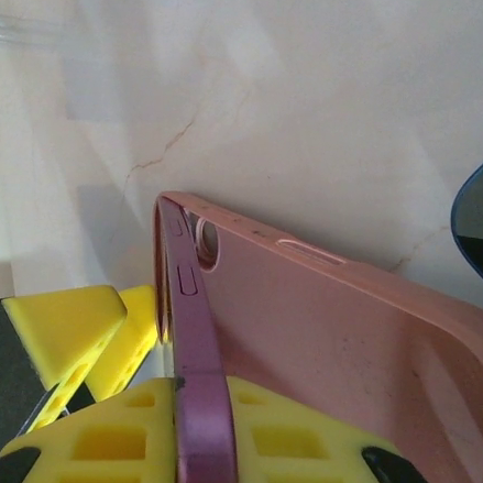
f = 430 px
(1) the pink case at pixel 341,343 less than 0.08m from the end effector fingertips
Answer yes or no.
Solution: Yes.
